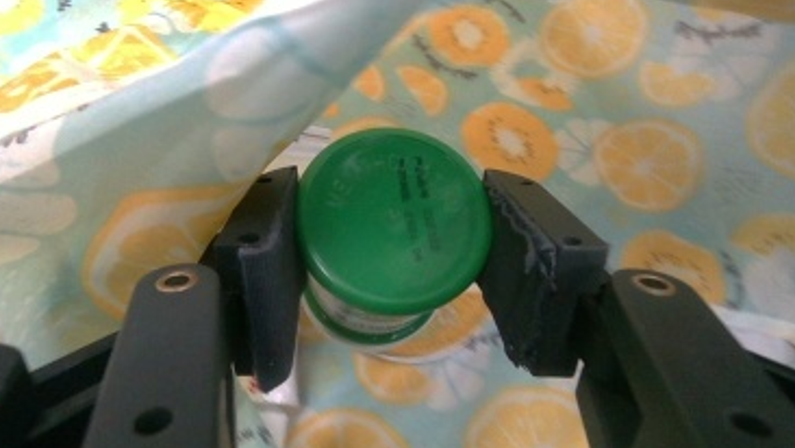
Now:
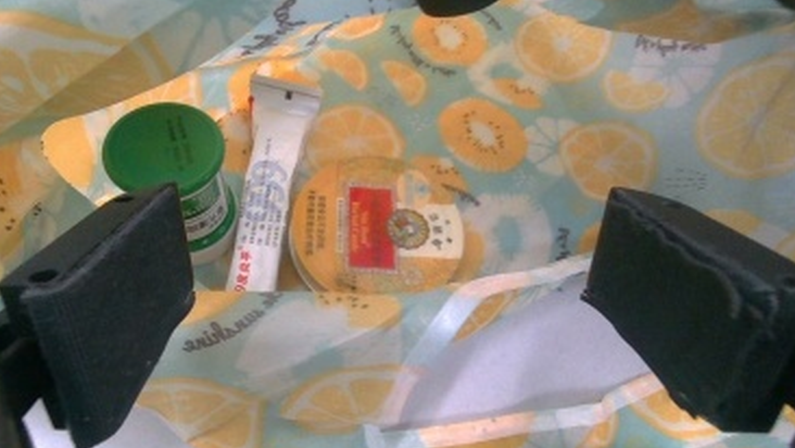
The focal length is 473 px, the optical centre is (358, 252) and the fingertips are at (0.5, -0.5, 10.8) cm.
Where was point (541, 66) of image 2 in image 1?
[570, 61]
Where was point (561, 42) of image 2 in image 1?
[591, 32]
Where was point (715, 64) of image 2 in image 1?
[771, 52]
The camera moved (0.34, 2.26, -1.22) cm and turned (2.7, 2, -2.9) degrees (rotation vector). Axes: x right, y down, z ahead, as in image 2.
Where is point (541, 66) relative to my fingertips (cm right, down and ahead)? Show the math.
Match in image 1: (570, 61)
Lens distortion: small
Without the rotation = (570, 61) rotated by (-2.7, -2, 2.9) degrees = (556, 99)
Shift in y = 99 − 66 = 33 px
Pixels from centre = 99 − 252 = -153 px
Depth = (focal length × move down − pixels from centre × move ahead) ÷ shift = (473 × 2.26 − (-153) × (-1.22)) ÷ 33 = (1068.98 − 186.66) ÷ 33 = 882.32 ÷ 33 = 26.7 cm
Right of the camera = (x − centre x) × depth ÷ focal length = (541 − 358) × 26.7 ÷ 473 = 10.3 cm
Down from the camera = (y − centre y) × depth ÷ focal length = (66 − 252) × 26.7 ÷ 473 = -10.5 cm
From the fingertips = (right, down, depth) − fingertips = (10.3, -10.5, 26.7) − (0.5, -0.5, 10.8) = (9.8, -10.0, 15.9) cm
Between the fingers? no
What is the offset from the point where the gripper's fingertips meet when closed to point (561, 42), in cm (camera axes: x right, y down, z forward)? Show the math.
Match in image 1: (591, 32)
Lens distortion: small
Without the rotation = (591, 32) rotated by (-2.7, -2, 2.9) degrees = (576, 73)
Shift in y = 73 − 42 = 31 px
Pixels from centre = 73 − 252 = -179 px
Depth = (focal length × move down − pixels from centre × move ahead) ÷ shift = (473 × 2.26 − (-179) × (-1.22)) ÷ 31 = (1068.98 − 218.38) ÷ 31 = 850.6 ÷ 31 = 27.4 cm
Right of the camera = (x − centre x) × depth ÷ focal length = (561 − 358) × 27.4 ÷ 473 = 11.8 cm
Down from the camera = (y − centre y) × depth ÷ focal length = (42 − 252) × 27.4 ÷ 473 = -12.2 cm
From the fingertips = (right, down, depth) − fingertips = (11.8, -12.2, 27.4) − (0.5, -0.5, 10.8) = (11.3, -11.7, 16.6) cm
Between the fingers? no
